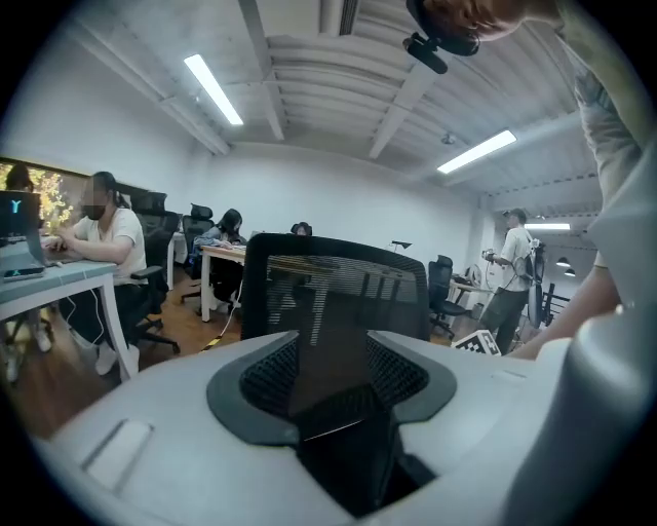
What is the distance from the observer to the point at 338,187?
2505 mm

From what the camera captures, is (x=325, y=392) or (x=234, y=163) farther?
(x=234, y=163)

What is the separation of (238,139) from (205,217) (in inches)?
71.93

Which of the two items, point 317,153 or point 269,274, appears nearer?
point 269,274

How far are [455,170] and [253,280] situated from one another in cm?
349.5

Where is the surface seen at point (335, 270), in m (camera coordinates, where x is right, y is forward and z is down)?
(0.008, 0.328, 0.026)

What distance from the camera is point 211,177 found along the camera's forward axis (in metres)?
2.304

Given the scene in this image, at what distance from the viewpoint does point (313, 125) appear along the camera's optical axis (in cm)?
216.5

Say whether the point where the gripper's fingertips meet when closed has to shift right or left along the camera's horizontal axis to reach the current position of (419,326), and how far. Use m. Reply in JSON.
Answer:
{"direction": "right", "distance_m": 0.234}

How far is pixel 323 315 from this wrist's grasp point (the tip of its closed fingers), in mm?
195

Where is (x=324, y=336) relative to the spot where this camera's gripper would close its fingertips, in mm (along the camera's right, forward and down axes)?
(-21, 174, 100)

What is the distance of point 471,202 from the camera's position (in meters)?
2.717

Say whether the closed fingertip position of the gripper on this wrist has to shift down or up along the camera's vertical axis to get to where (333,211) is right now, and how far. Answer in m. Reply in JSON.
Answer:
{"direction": "up", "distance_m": 0.855}

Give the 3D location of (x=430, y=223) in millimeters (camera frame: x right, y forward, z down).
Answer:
(1944, 2697, -688)

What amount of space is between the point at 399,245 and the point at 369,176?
1344mm

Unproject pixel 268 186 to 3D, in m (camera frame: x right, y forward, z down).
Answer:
(-1.088, 2.425, -1.246)

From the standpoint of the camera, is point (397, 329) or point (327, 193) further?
point (327, 193)

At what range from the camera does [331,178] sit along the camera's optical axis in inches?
97.66

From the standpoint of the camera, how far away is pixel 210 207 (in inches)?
93.33

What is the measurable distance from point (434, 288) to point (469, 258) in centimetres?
204.7

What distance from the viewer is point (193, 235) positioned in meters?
1.347

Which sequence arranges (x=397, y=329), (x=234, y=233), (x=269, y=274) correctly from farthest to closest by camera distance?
(x=234, y=233) > (x=397, y=329) > (x=269, y=274)

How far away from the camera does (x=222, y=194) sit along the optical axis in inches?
93.21

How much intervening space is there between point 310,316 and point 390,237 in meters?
2.676

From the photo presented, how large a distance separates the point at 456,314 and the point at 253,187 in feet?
12.042

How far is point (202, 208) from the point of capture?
4.880ft

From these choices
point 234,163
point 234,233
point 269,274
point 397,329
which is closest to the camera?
point 269,274
